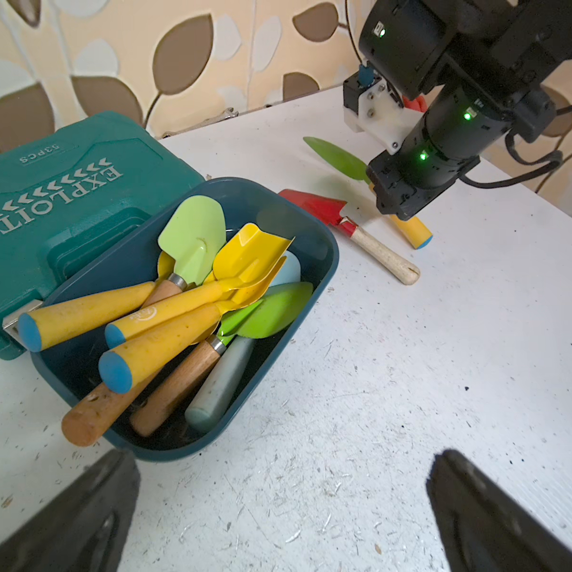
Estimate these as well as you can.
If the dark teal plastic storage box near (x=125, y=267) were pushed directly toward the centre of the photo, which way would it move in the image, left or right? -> Right.
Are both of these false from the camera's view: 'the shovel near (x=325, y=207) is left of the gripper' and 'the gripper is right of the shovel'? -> Yes.
